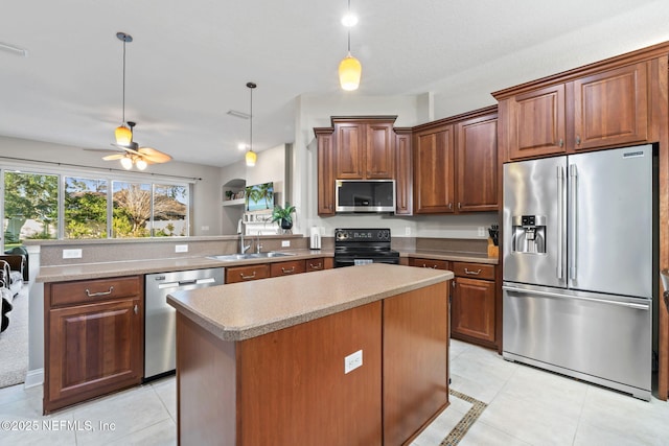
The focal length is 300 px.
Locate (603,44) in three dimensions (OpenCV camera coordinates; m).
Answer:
(2.41, -1.60, 2.71)

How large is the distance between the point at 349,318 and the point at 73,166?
785 centimetres

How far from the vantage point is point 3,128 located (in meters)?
5.32

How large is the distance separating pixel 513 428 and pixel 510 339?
3.35 ft

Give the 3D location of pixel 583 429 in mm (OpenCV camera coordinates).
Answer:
(1443, 1198, 1753)

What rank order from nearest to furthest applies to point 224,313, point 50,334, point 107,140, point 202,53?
point 224,313
point 50,334
point 202,53
point 107,140

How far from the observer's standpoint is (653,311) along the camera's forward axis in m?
2.20

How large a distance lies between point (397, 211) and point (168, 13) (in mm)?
2971

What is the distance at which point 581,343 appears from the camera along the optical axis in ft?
7.51

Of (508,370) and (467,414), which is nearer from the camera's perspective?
(467,414)

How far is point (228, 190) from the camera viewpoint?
29.1 ft

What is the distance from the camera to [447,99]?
12.6ft

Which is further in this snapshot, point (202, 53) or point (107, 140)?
point (107, 140)

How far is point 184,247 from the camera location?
2.94m

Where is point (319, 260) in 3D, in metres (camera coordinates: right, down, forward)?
(-0.17, 0.43, 3.42)

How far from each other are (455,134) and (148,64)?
3437mm

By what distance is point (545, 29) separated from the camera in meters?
2.76

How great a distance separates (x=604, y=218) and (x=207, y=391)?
2.72m

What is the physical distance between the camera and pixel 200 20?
102 inches

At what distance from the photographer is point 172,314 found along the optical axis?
2.29m

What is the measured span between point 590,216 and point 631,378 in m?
1.14

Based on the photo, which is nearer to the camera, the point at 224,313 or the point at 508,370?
the point at 224,313

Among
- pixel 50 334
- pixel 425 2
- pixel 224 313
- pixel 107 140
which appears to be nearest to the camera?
pixel 224 313
